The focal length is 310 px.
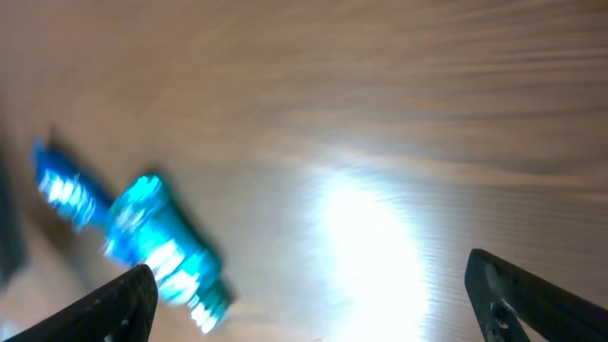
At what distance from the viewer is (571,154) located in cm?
18.7

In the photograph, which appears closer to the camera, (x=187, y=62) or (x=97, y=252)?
(x=187, y=62)

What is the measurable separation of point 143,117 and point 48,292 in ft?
1.485

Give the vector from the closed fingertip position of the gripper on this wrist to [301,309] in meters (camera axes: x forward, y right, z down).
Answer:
(0.221, 0.001, 0.109)

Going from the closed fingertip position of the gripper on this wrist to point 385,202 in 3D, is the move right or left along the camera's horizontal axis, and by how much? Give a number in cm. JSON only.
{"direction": "right", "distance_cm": 6.7}

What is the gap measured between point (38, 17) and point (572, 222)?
52.2cm

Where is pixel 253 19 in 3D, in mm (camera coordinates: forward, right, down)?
(240, -38, -117)

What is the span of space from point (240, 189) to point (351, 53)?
0.159 metres

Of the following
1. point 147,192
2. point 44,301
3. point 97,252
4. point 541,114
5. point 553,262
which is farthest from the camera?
point 44,301

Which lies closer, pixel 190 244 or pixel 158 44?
pixel 158 44

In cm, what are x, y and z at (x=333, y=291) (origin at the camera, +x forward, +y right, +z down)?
(29.3, 3.1, 11.6)

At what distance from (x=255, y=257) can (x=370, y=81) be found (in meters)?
0.208

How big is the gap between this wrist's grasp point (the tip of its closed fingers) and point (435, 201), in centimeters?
16.8

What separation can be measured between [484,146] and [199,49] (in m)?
0.238

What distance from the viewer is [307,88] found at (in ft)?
0.789

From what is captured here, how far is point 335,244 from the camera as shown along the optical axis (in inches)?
10.84

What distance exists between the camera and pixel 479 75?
0.193 metres

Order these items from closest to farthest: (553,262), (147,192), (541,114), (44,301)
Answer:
(541,114) → (553,262) → (147,192) → (44,301)

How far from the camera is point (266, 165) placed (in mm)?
278

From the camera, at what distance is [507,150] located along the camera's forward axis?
0.200 metres

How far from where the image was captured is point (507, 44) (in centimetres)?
18.3

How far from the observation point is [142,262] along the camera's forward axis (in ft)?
1.172

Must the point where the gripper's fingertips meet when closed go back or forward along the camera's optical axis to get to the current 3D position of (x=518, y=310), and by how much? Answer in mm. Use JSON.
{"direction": "back", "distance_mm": 28}

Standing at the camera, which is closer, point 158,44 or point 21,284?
point 158,44

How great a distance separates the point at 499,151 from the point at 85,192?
16.95 inches

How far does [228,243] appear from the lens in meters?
0.329

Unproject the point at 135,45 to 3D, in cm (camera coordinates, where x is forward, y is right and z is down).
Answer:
(29.4, -16.0, -12.0)
